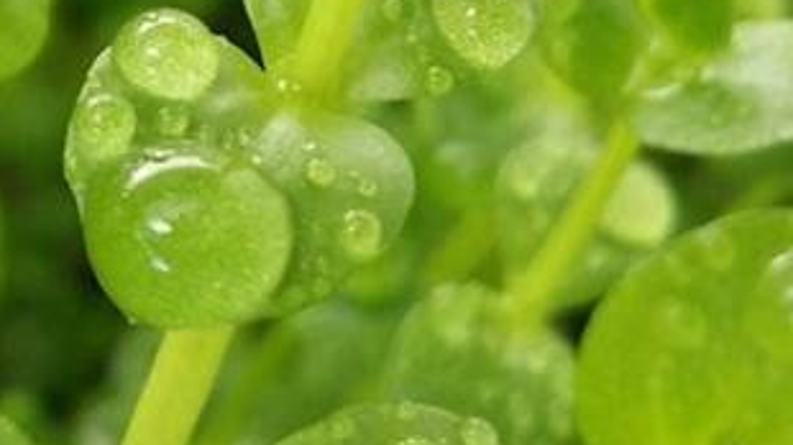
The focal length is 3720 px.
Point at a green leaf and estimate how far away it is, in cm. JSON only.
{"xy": [221, 182], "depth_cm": 12.5}
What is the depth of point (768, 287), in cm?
13.7
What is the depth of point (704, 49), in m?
0.140
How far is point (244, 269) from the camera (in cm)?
12.3
